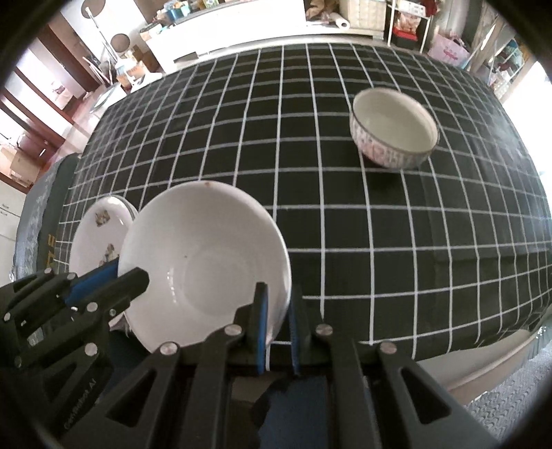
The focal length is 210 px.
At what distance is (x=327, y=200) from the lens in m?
0.22

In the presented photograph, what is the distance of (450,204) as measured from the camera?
0.19 m

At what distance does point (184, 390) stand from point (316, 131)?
277 mm

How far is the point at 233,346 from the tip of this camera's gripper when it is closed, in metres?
0.06

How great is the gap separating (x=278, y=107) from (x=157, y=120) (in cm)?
23.3

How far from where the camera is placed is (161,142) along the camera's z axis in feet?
0.94

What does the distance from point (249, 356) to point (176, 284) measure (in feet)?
0.36

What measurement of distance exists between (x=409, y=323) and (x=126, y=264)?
0.26 meters

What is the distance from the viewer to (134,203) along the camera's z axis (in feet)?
0.86

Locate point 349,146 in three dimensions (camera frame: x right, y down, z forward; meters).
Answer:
(0.089, -0.106, 0.229)

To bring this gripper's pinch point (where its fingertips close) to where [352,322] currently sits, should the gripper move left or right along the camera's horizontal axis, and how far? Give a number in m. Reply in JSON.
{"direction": "right", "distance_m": 0.072}

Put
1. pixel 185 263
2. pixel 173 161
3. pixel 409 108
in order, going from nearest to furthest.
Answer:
1. pixel 185 263
2. pixel 409 108
3. pixel 173 161

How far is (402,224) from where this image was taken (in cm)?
19.6

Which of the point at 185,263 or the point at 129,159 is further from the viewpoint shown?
the point at 129,159

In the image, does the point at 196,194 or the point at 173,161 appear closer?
the point at 196,194

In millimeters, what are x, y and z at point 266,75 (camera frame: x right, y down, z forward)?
(-17, -276, 291)

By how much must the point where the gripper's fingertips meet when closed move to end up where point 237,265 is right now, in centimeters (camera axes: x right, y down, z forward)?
(-2.9, -1.4, 2.2)

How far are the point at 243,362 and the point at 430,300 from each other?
20.5 centimetres

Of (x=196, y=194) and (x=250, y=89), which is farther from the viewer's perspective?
(x=250, y=89)

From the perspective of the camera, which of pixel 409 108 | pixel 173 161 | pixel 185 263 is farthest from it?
pixel 173 161

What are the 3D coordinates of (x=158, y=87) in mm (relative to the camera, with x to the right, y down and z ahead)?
(-280, -350, 353)

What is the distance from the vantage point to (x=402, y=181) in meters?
0.21

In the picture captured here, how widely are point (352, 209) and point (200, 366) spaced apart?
19.7cm

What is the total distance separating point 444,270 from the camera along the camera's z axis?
175 mm

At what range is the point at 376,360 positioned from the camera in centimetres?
6.2

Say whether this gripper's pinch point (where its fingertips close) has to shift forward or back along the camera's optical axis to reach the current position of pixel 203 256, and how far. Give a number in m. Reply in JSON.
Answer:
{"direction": "forward", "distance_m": 0.025}

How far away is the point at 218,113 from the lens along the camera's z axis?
279 mm
